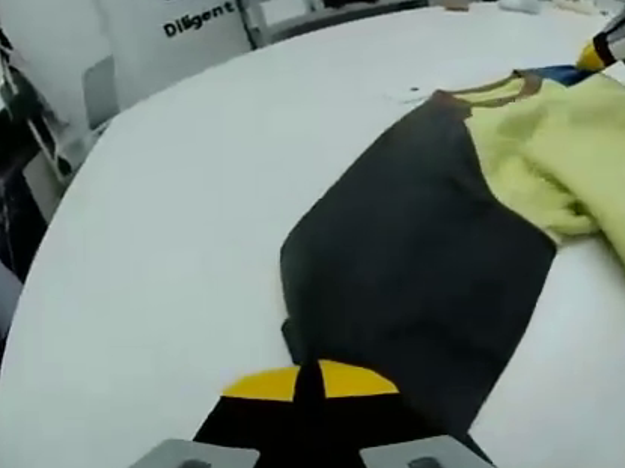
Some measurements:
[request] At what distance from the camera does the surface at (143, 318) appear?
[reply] 0.176 m.
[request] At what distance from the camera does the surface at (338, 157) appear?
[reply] 0.244 m.
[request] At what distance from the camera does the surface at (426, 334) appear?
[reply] 0.119 m.
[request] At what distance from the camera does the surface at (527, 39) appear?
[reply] 0.401 m.
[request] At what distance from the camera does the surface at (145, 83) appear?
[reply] 1.934 m.
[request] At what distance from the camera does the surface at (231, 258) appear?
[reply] 0.195 m.
